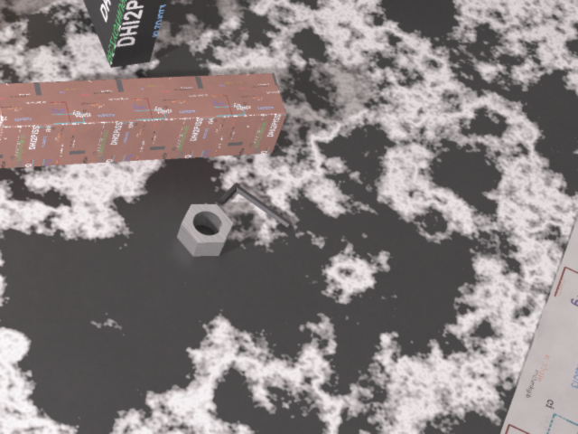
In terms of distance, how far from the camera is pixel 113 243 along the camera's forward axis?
122.0 cm

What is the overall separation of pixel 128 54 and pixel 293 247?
19.2 centimetres

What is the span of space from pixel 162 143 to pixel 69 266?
117 mm

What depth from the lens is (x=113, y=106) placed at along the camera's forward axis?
1.228m

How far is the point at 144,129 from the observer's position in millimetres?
1237

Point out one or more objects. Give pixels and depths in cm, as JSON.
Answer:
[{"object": "hex key", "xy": [255, 202], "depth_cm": 126.6}]

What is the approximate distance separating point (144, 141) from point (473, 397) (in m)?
0.291

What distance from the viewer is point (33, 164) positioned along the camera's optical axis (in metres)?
1.238

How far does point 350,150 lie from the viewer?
1.320 m

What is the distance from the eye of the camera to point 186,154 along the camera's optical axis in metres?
1.274

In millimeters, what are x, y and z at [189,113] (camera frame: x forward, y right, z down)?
(1241, -70, -72)

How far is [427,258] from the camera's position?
127.9 centimetres

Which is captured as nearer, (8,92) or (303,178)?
(8,92)

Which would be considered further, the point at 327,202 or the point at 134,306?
the point at 327,202

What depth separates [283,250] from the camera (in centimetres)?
125.1

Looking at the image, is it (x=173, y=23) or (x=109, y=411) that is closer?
(x=109, y=411)

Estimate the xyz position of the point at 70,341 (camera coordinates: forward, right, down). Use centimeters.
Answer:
(116.7, -14.3, 8.2)

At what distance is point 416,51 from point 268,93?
17.7 cm
